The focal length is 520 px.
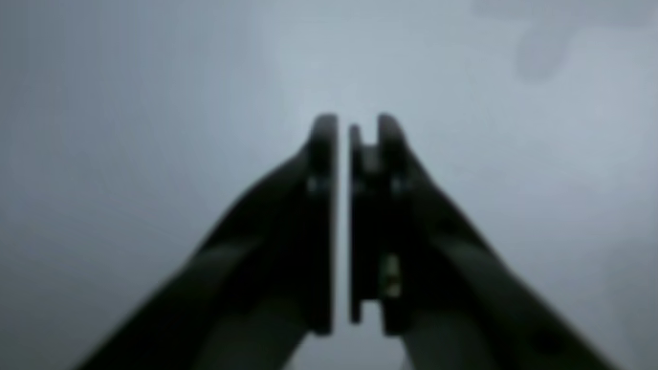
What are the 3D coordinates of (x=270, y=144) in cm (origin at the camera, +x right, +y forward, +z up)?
(-2.5, 22.9, 1.8)

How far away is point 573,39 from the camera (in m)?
0.21

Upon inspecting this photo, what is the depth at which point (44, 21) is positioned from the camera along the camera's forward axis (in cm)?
25.7

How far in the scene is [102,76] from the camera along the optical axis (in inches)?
9.74

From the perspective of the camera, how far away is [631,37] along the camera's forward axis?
0.21 metres

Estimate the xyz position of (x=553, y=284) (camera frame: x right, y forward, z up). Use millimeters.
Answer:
(87, 198, -38)

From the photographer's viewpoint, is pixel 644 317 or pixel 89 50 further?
pixel 89 50

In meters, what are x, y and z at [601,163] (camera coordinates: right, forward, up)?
(0.109, 0.203, 0.008)

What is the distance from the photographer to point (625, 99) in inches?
8.06

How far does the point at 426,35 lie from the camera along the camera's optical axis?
0.23 metres

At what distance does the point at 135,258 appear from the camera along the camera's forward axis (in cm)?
22.8

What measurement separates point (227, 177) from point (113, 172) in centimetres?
5.3

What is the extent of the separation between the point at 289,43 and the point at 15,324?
170mm

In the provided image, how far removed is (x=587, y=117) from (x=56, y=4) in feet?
0.83

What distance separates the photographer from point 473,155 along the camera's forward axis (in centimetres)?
21.3

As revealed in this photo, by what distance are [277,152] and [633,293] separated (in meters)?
0.15

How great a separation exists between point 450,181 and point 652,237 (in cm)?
7.9

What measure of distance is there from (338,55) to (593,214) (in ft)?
0.41

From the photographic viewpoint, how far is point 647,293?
0.19 m
